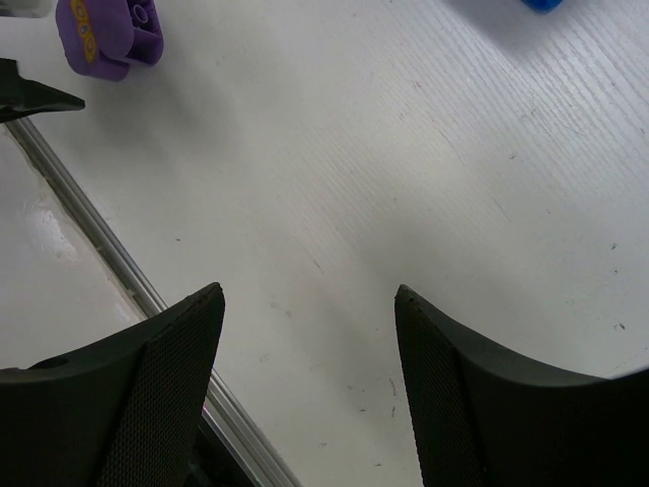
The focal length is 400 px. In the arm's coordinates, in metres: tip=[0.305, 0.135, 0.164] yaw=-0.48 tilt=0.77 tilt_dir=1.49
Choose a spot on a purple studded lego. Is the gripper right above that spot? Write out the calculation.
Purple studded lego: pixel (109, 36)
Going straight down, the gripper lands at: (391, 235)
Offset right in the image ≈ -0.218 m
Offset up in the image ≈ 0.149 m
Image right, in the arm's axes = (cos(yaw), sin(yaw)) = (cos(-0.48), sin(-0.48)) = (0.887, -0.462)
Image up, in the arm's axes = (-sin(yaw), cos(yaw)) = (0.462, 0.887)
Move = offset right * image right + offset up * image up = -0.218 * (0.887, -0.462) + 0.149 * (0.462, 0.887) = (-0.125, 0.233) m
New position = tip + move = (0.305, 0.135) + (-0.125, 0.233) = (0.180, 0.368) m
Length of the move = sqrt((-0.125)^2 + 0.233^2) = 0.264 m
Lined up (within 0.02 m)? 0.264 >= 0.02, so no
